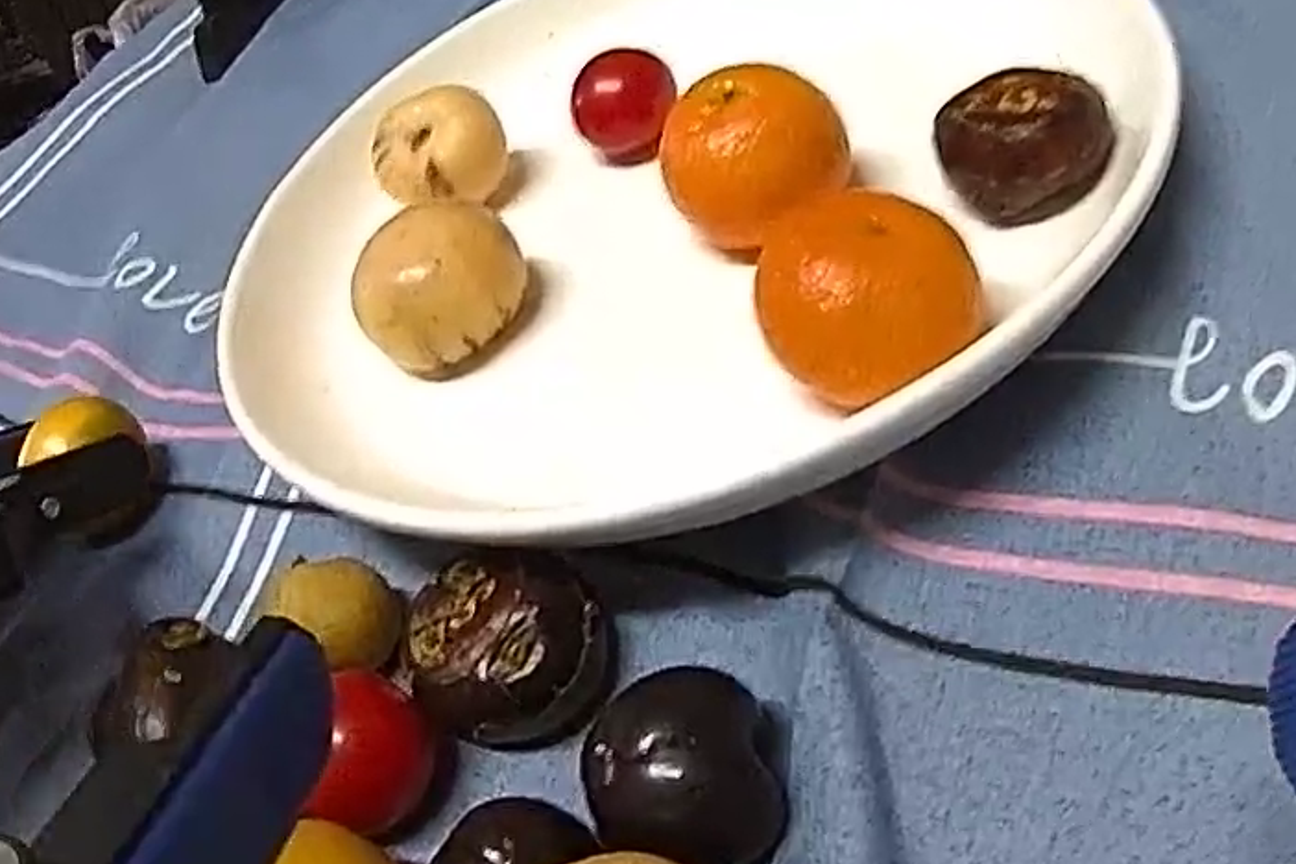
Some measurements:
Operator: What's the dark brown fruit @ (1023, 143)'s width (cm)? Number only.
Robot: 4.1
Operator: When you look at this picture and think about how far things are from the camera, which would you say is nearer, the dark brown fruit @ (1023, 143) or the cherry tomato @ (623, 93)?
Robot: dark brown fruit
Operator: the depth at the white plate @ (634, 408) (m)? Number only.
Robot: 0.250
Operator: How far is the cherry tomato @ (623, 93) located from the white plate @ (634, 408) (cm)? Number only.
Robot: 10.6
